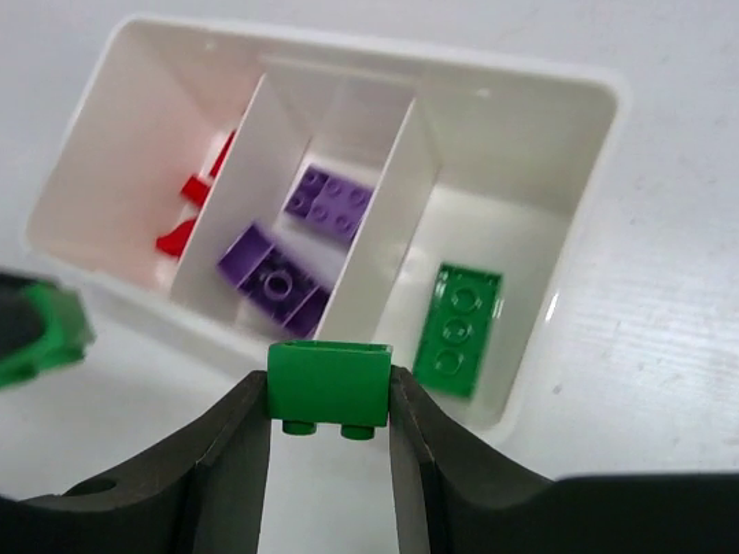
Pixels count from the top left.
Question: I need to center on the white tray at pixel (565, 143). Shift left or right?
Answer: Right

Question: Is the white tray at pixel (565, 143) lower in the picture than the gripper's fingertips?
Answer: No

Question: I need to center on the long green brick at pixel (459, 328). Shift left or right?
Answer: Right

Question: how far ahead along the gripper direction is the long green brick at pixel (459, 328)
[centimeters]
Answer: 8.2 cm

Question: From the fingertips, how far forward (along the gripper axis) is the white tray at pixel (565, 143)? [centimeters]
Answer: 11.9 cm

